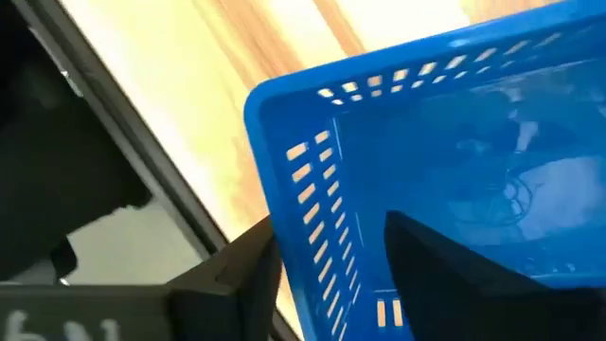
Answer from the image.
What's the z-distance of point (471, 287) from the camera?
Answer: 6 centimeters.
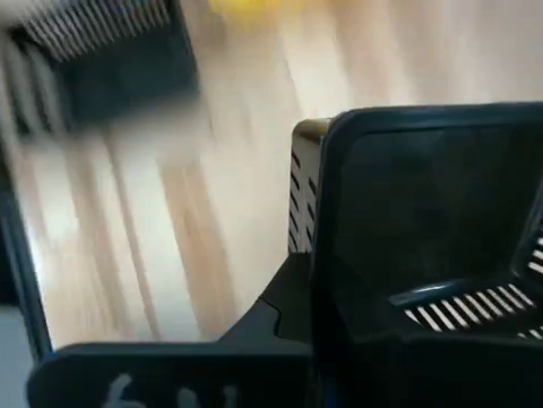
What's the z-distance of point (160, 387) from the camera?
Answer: 4 centimeters.
